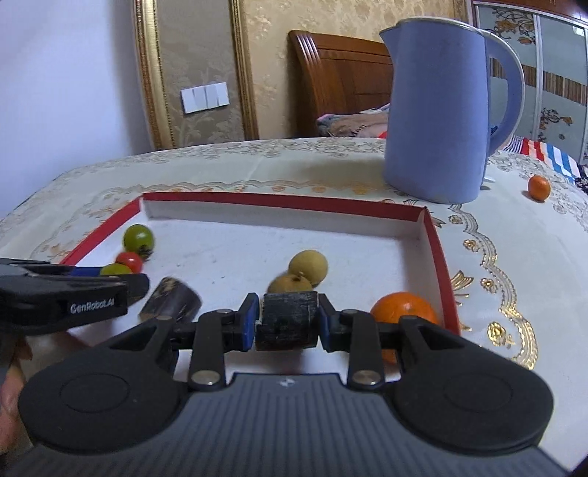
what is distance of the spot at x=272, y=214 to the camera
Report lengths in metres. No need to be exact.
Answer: That's 0.27 metres.
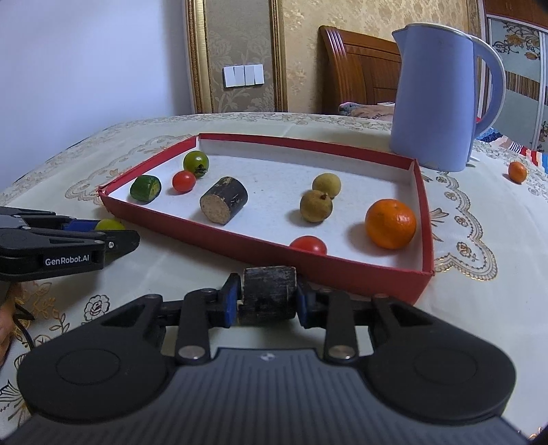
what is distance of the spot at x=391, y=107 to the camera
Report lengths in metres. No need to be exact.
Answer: That's 1.06 metres.
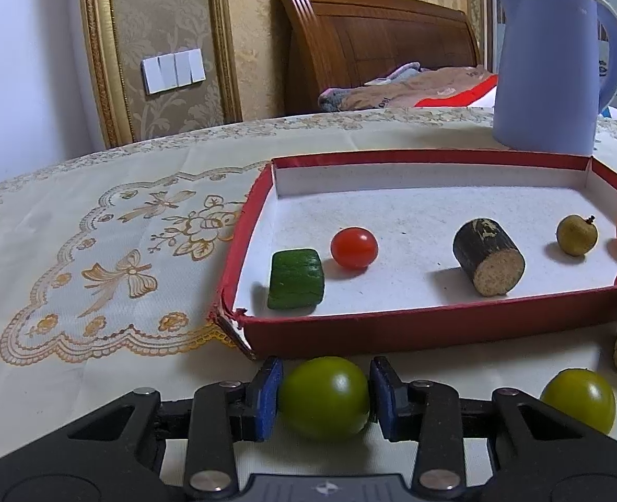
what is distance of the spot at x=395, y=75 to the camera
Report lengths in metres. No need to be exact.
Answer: That's 1.44 metres.
